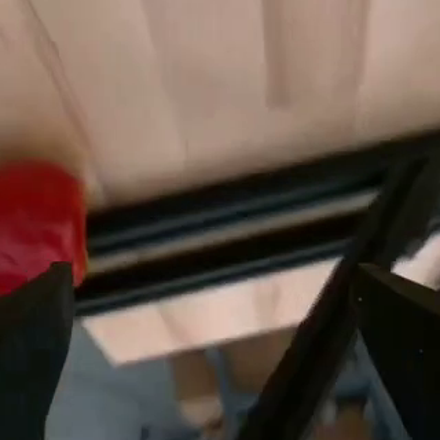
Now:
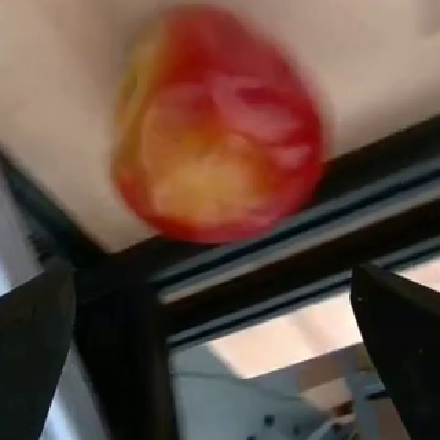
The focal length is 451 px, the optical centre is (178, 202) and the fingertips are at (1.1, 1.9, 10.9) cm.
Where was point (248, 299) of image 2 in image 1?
[123, 285]
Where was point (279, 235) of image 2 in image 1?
[153, 235]
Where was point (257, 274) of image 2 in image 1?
[133, 265]
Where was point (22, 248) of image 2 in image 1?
out of view
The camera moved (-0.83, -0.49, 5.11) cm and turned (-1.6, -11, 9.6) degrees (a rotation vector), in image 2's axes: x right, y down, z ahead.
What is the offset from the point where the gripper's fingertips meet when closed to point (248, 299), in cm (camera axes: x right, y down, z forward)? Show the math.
In image 1: (123, 285)
Lens distortion: small
Without the rotation = (123, 285) rotated by (1.6, 11, -9.6) degrees = (223, 273)
Parallax in y = 273 − 299 = -26 px
Pixels from centre = 273 − 202 = 71 px
Depth = (focal length × move down − pixels from centre × move ahead) ÷ parallax = (451 × (-0.49) − 71 × 5.11) ÷ (-26) = (-220.99 − 362.81) ÷ (-26) = -583.8 ÷ (-26) = 22.5 cm
Right of the camera = (x − centre x) × depth ÷ focal length = (248 − 178) × 22.5 ÷ 451 = 3.5 cm
Down from the camera = (y − centre y) × depth ÷ focal length = (299 − 202) × 22.5 ÷ 451 = 4.8 cm
Offset = (right, down, depth) − fingertips = (3.5, 4.8, 22.5) − (1.1, 1.9, 10.9) = (2.4, 2.9, 11.6) cm
If I closed now, would that point be between the fingertips? no
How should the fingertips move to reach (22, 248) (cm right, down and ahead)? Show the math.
In image 1: out of view, so can't triangulate
Depth ≈ 15.3 cm
Right of the camera = (x − centre x) × depth ÷ focal length = (22 − 178) × 15.3 ÷ 451 = -5.3 cm
Down from the camera = (y − centre y) × depth ÷ focal length = (248 − 202) × 15.3 ÷ 451 = 1.6 cm
Offset = (right, down, depth) − fingertips = (-5.3, 1.6, 15.3) − (1.1, 1.9, 10.9) = (-6.4, -0.3, 4.4) cm
If I closed now, would that point be between the fingertips? no
